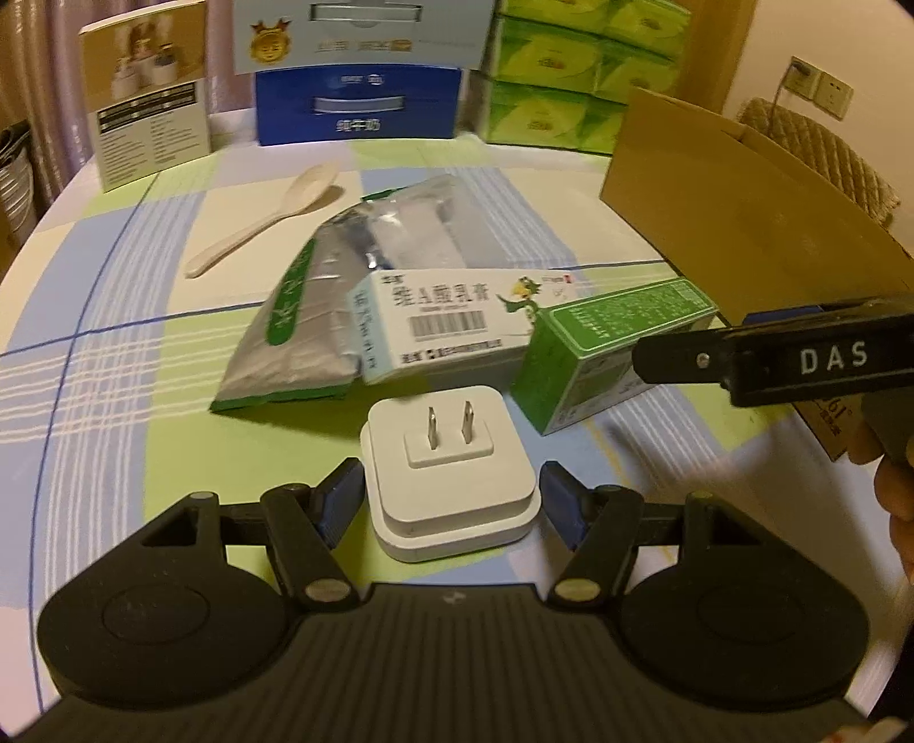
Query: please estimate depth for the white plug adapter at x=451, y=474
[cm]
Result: The white plug adapter at x=451, y=474 sits about 13.7 cm away.
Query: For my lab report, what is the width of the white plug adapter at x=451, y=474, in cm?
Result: 5.6 cm wide.
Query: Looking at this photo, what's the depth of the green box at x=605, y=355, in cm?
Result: 16.6 cm.
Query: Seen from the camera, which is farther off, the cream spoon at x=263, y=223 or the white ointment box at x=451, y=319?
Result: The cream spoon, I'd say.
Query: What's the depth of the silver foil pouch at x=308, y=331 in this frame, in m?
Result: Around 0.175 m.
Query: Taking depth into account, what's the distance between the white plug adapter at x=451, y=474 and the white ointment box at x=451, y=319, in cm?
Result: Best guess: 6.1 cm.
